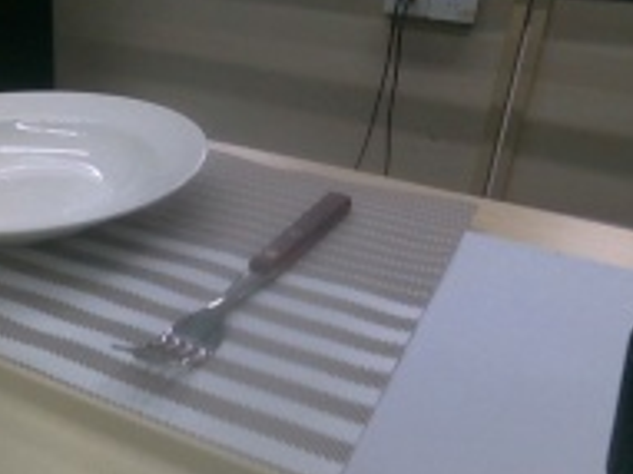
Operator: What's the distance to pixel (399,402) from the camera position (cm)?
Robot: It's 27.5 centimetres away.
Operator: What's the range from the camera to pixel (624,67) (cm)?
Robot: I'd say 140.3 centimetres.
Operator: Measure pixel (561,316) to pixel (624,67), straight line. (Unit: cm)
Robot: Roughly 118.9 centimetres.
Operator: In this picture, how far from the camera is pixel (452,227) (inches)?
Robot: 16.7 inches.
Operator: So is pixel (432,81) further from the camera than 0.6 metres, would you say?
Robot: yes
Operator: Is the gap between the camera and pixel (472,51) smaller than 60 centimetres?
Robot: no
